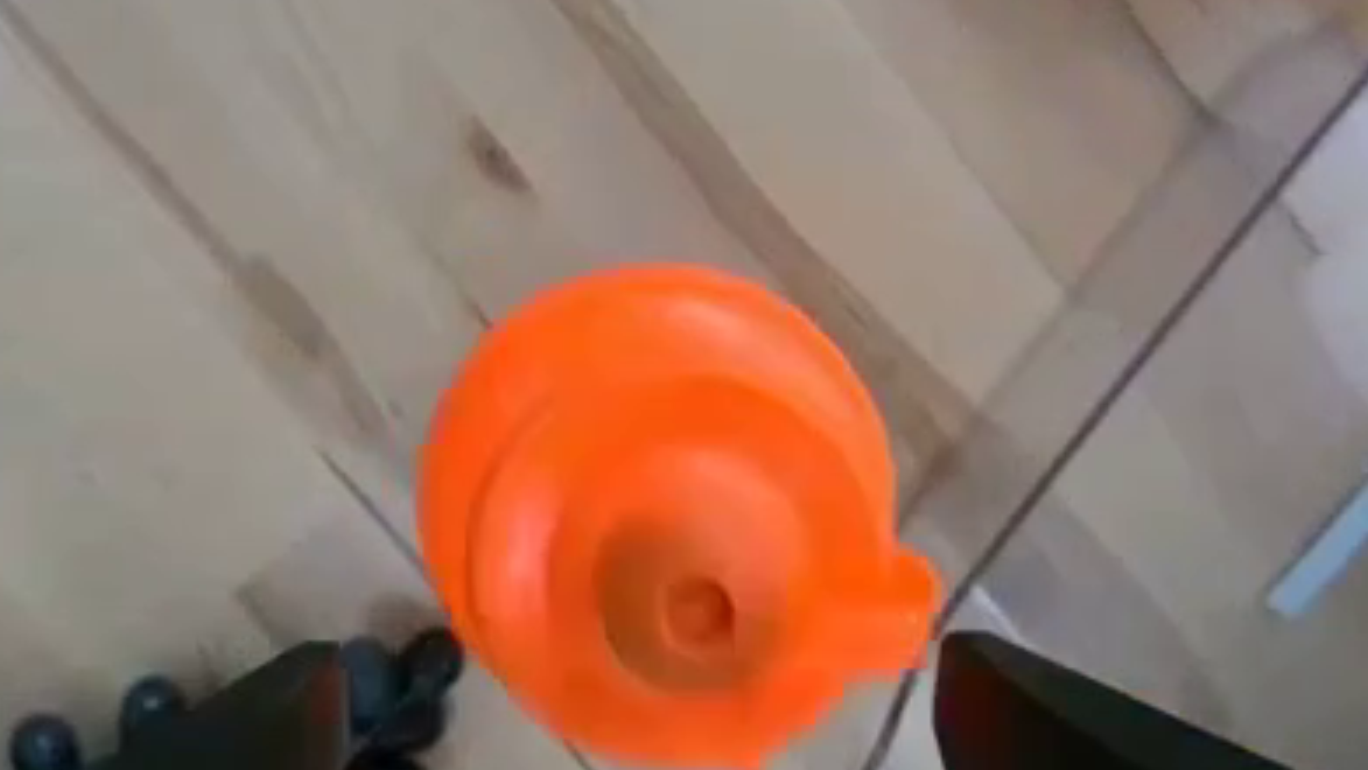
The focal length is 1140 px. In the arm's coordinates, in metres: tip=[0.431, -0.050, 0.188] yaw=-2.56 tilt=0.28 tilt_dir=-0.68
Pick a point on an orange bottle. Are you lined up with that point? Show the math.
Orange bottle: at (652, 516)
Where the gripper would land: (669, 683)
Gap right in the picture ≈ -0.002 m
Gap up in the picture ≈ 0.017 m
Picture right, in the arm's axes = (cos(yaw), sin(yaw)) = (cos(-2.56), sin(-2.56)) = (-0.836, -0.549)
Picture up, in the arm's axes = (-sin(yaw), cos(yaw)) = (0.549, -0.836)
Move = gap right * picture right + gap up * picture up = -0.002 * (-0.836, -0.549) + 0.017 * (0.549, -0.836) = (0.011, -0.013) m
Goal = tip + move = (0.431, -0.050) + (0.011, -0.013) = (0.442, -0.063) m
Length of the move = sqrt(0.011^2 + (-0.013)^2) = 0.017 m
Lined up (within 0.02 m)? 0.017 < 0.02, so yes
